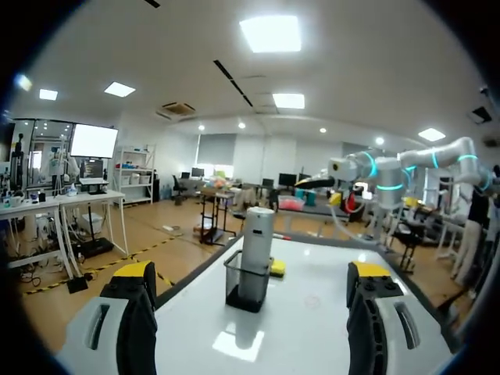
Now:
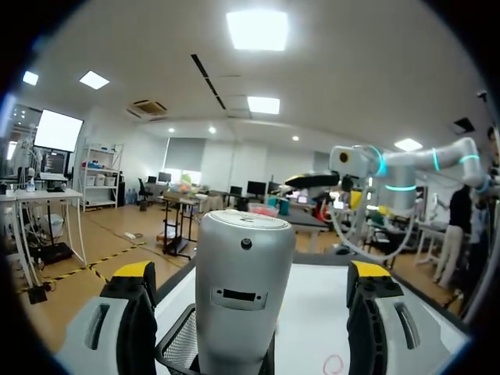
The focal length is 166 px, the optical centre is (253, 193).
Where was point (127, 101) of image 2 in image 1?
[156, 104]
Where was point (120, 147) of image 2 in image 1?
[153, 147]
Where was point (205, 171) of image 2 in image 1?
[237, 165]
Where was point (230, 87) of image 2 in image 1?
[254, 86]
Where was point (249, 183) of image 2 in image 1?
[280, 175]
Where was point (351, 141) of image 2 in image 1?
[376, 131]
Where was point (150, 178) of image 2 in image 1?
[183, 174]
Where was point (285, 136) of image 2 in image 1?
[313, 128]
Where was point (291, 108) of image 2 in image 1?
[315, 104]
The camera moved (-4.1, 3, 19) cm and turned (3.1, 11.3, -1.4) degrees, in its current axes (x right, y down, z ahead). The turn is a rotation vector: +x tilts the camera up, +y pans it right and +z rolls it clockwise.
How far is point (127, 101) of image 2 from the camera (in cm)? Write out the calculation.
Same point in image 1: (156, 104)
Lens distortion: too large to triangulate
Estimated depth ≈ 247.9 cm
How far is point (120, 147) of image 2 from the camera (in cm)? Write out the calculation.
Same point in image 1: (153, 147)
Lens distortion: too large to triangulate
Estimated depth ≈ 348.3 cm
